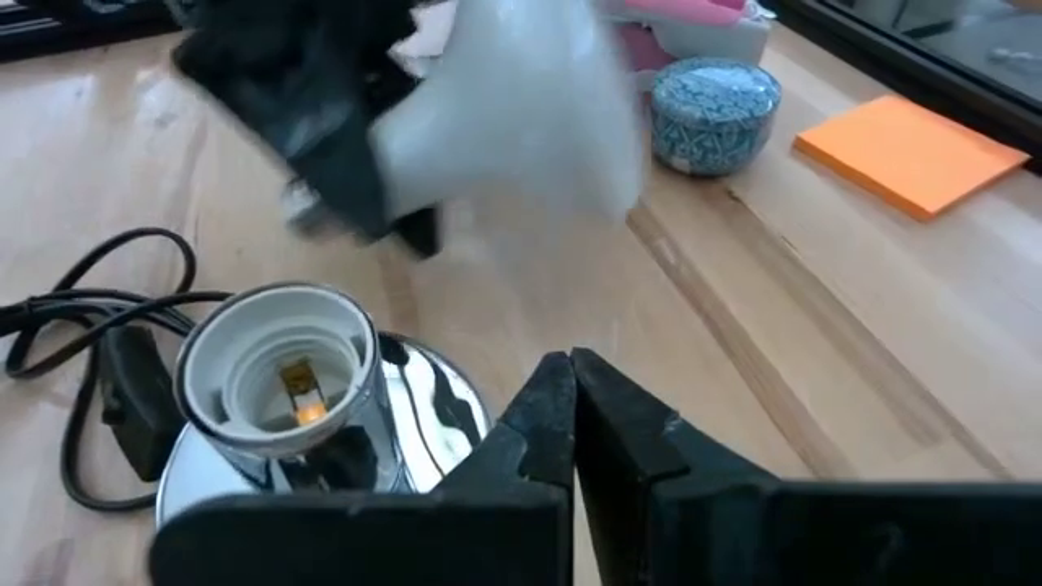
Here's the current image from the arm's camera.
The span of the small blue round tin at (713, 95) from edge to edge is 0.06 meters.
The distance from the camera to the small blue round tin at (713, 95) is 0.26 meters.
